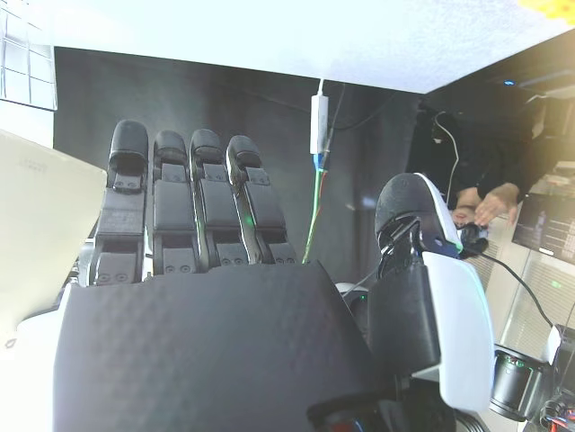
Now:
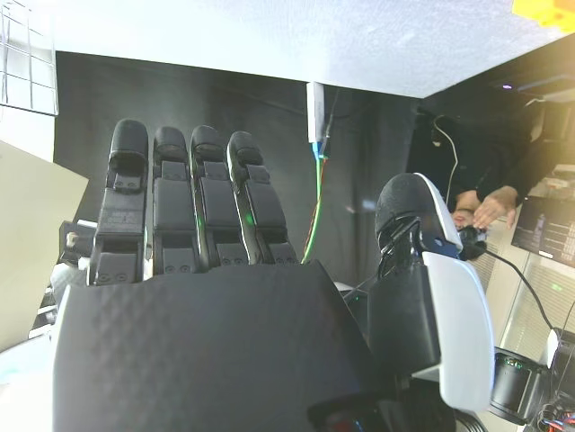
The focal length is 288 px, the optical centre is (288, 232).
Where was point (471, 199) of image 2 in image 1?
[472, 196]
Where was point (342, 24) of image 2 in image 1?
[344, 18]
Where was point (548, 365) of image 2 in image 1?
[550, 362]
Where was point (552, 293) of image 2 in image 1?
[552, 291]
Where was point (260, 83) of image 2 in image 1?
[260, 79]
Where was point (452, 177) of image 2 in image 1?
[453, 175]
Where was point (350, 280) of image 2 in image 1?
[351, 277]
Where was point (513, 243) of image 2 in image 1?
[514, 240]
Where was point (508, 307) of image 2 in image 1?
[509, 304]
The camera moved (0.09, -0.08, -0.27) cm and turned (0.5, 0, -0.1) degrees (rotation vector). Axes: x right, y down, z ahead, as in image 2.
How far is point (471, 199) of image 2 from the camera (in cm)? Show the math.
Same point in image 1: (472, 196)
Lens distortion: small
Without the rotation = (472, 196) rotated by (-0.5, 0, 0.1) degrees = (472, 199)
Parallax in x = 472 - 471 = 1 px, too small to triangulate
Depth ≈ 113.8 cm
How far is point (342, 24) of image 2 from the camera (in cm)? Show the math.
Same point in image 1: (344, 18)
Lens distortion: too large to triangulate
Depth ≈ 24.5 cm
